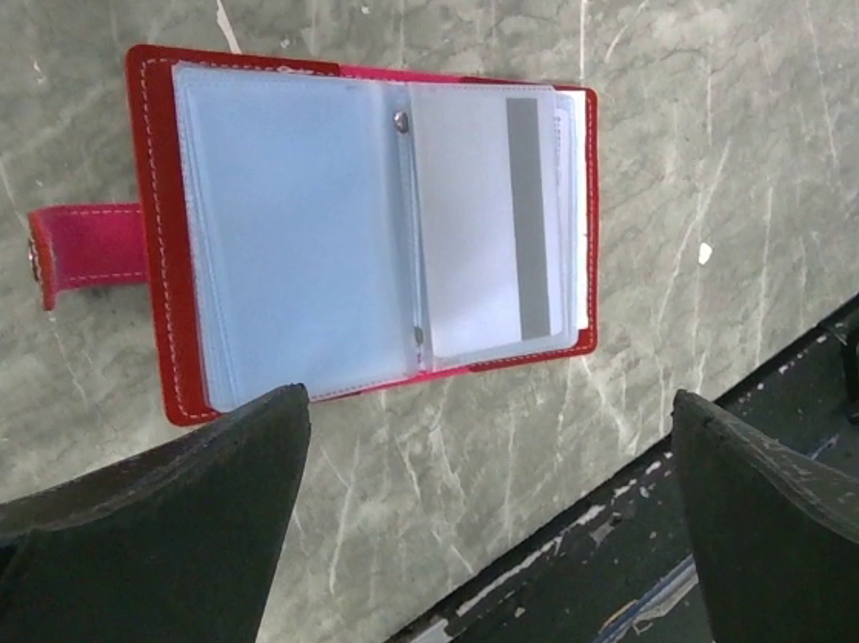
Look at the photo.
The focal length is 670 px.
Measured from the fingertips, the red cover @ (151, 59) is 129 mm away.
